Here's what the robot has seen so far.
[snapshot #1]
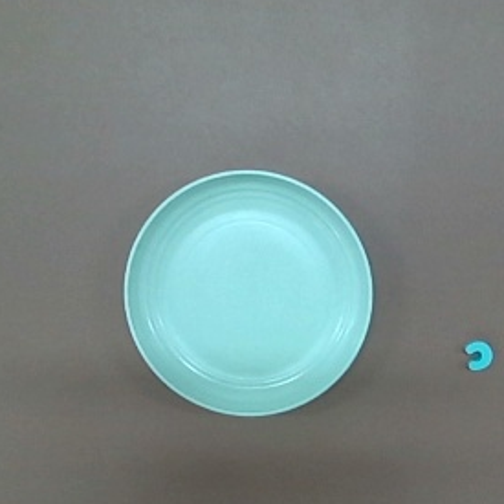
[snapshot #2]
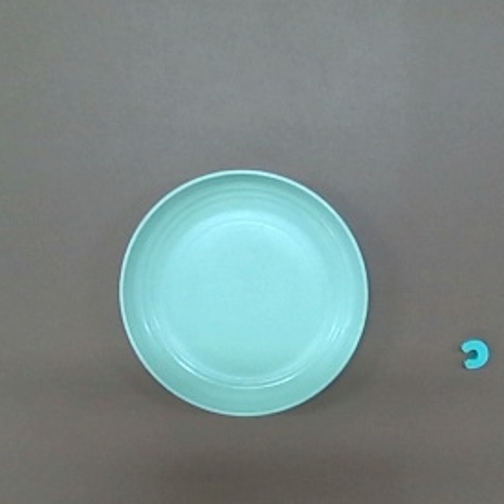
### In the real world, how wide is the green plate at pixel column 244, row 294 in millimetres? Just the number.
199

